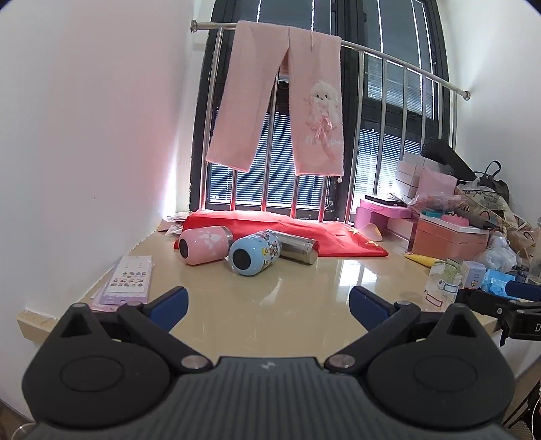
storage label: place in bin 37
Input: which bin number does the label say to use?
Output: bin 37
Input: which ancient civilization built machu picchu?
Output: the inca built machu picchu in the 15th century.
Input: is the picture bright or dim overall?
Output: it's bright and evenly lit, with pale, almost washed-out walls.
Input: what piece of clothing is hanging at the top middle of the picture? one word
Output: trousers
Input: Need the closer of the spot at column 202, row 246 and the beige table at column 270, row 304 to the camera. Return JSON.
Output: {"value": "beige table"}
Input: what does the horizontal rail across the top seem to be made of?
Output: metal
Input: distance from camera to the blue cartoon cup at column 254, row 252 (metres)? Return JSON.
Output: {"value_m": 0.509}
